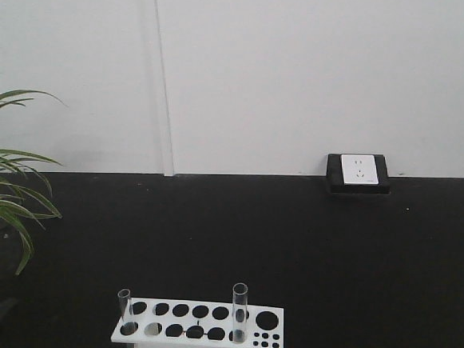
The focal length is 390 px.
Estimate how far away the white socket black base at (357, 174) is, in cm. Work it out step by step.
Endpoints: (357, 154), (357, 193)
True size ≈ 10.5 cm
Size in pixels = 193 − 154 = 39 px
Distance from the camera = focal length × true size ÷ size in pixels = 390 × 10.5 ÷ 39 = 105.0 cm
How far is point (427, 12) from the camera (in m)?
0.90
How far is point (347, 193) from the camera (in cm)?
99.0
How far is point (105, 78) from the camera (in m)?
1.00
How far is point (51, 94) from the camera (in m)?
1.01
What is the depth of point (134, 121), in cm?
103.3
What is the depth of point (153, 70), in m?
0.97
